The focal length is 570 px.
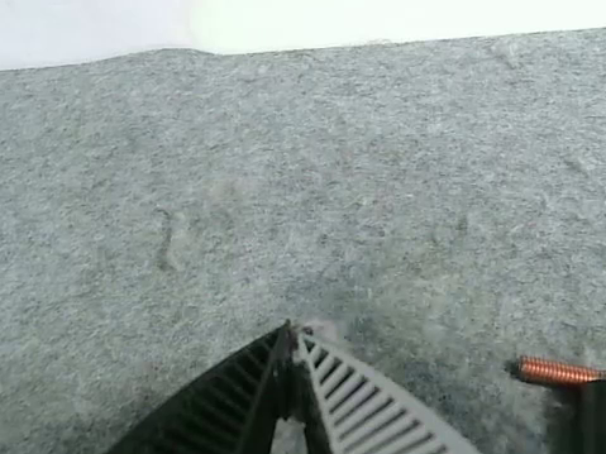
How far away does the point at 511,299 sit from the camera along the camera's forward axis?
0.235 m

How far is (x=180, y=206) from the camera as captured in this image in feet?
0.981

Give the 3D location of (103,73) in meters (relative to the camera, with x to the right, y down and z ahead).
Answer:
(-0.140, -0.107, 0.414)

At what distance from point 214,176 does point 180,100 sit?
0.090 meters

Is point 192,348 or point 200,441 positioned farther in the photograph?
point 192,348

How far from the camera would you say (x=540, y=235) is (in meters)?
0.261

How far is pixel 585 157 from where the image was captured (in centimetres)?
30.1

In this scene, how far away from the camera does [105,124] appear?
1.198ft

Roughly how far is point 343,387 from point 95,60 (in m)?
0.395

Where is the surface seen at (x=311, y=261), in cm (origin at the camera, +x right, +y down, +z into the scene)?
(0.4, 1.6, 26.2)

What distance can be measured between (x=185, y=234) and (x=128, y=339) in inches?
2.52

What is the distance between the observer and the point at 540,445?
18.8cm

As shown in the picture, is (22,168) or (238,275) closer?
(238,275)

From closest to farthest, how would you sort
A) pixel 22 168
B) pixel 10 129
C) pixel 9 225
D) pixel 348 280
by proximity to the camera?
1. pixel 348 280
2. pixel 9 225
3. pixel 22 168
4. pixel 10 129

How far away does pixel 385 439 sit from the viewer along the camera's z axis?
9.1cm

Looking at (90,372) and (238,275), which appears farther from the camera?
(238,275)

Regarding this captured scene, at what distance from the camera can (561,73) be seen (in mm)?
366

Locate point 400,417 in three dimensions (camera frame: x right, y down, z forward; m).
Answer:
(0.017, 0.033, 0.096)

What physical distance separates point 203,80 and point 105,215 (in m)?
0.141

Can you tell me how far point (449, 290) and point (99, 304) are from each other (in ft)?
0.501

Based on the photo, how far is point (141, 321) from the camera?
0.244 metres

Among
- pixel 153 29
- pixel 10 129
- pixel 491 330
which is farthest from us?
pixel 153 29

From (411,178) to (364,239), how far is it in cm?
5.2
